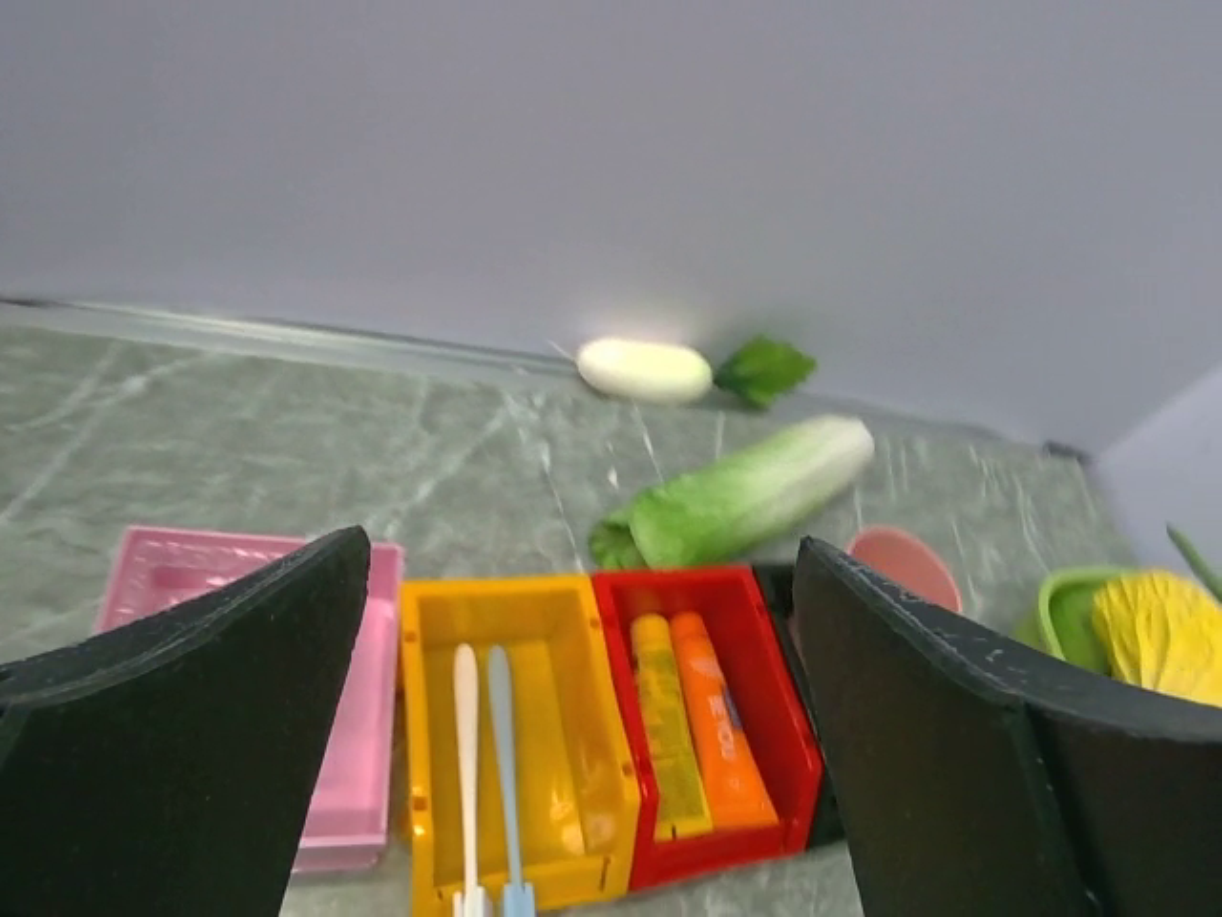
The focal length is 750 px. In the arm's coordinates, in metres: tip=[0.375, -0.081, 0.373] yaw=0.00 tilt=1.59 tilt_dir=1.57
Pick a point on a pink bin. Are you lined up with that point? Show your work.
Pink bin: at (167, 568)
Spot straight below the gripper: (385, 897)
Error right in the image ≈ -0.163 m
Error up in the image ≈ 0.154 m
Image right, in the arm's axes = (cos(yaw), sin(yaw)) = (cos(0.00), sin(0.00)) = (1.000, 0.000)
Image up, in the arm's axes = (-sin(yaw), cos(yaw)) = (0.000, 1.000)
Move = error right · image right + error up · image up = -0.163 · (1.000, 0.000) + 0.154 · (0.000, 1.000) = (-0.163, 0.154) m
New position = tip + move = (0.375, -0.081) + (-0.163, 0.154) = (0.212, 0.073) m
Length of the move = √((-0.163)² + 0.154²) = 0.224 m
Lined up (within 0.02 m)? 0.224 ≥ 0.02, so no
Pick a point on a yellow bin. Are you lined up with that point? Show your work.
Yellow bin: at (579, 793)
Spot straight below the gripper: (385, 897)
Error right in the image ≈ 0.105 m
Error up in the image ≈ 0.063 m
Image right, in the arm's axes = (cos(yaw), sin(yaw)) = (cos(0.00), sin(0.00)) = (1.000, 0.000)
Image up, in the arm's axes = (-sin(yaw), cos(yaw)) = (0.000, 1.000)
Move = error right · image right + error up · image up = 0.105 · (1.000, 0.000) + 0.063 · (0.000, 1.000) = (0.105, 0.063) m
New position = tip + move = (0.375, -0.081) + (0.105, 0.063) = (0.480, -0.018) m
Length of the move = √(0.105² + 0.063²) = 0.122 m
Lined up (within 0.02 m)? 0.122 ≥ 0.02, so no
